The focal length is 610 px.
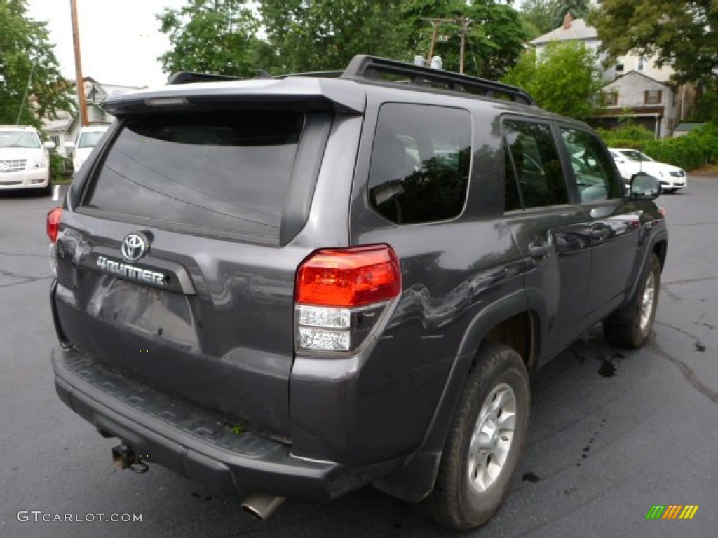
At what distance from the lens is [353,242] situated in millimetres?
1950

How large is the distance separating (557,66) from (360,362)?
146 feet

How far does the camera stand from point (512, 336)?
9.61ft

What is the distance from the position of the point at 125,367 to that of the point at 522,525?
180 centimetres

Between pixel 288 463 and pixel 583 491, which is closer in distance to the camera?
pixel 288 463

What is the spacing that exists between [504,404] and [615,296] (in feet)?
5.72

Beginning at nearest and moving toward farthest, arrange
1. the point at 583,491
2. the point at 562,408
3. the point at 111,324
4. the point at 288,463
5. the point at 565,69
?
the point at 288,463 < the point at 111,324 < the point at 583,491 < the point at 562,408 < the point at 565,69

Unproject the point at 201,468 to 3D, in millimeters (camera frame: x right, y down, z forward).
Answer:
(-517, 656, 1992)

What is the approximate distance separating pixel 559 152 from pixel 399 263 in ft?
5.94

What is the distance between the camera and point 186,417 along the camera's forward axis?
220 centimetres

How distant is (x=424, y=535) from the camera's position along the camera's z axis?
255cm

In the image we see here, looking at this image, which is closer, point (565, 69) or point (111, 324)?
point (111, 324)

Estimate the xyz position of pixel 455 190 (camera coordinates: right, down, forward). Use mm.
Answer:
(389, -318, 2447)

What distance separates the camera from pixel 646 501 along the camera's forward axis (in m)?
2.79

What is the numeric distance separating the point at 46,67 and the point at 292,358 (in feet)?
112

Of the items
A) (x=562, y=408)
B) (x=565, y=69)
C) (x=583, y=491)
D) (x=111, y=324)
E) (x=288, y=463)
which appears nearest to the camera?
(x=288, y=463)

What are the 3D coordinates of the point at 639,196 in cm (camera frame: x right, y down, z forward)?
(197, -51, 425)

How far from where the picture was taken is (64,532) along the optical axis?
8.44ft

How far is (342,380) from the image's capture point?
1880mm

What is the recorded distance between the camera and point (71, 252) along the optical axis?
2.62 meters

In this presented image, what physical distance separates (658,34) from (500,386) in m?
39.2

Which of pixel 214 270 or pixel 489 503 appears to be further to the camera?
pixel 489 503

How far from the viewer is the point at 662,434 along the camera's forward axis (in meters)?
3.41
